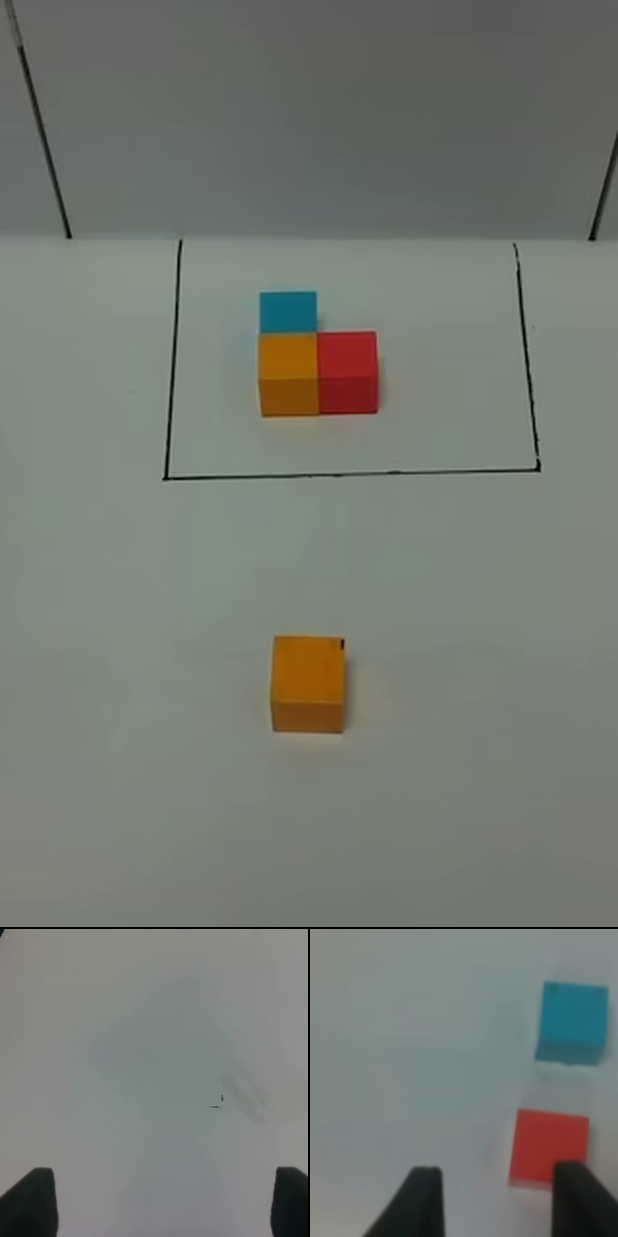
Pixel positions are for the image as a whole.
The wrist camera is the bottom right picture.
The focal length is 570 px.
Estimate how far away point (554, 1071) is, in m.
0.365
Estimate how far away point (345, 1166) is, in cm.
34.1
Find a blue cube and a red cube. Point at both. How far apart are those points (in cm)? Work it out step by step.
Blue cube: pixel (574, 1020), depth ≈ 33.6 cm
Red cube: pixel (547, 1145), depth ≈ 30.8 cm
Gap across the image ≈ 7.1 cm
Depth gap = 33.6 - 30.8 = 2.8 cm
Distance = sqrt(gap across the image^2 + depth gap^2) = sqrt(7.1^2 + 2.8^2) = 7.6 cm
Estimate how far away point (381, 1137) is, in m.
0.348
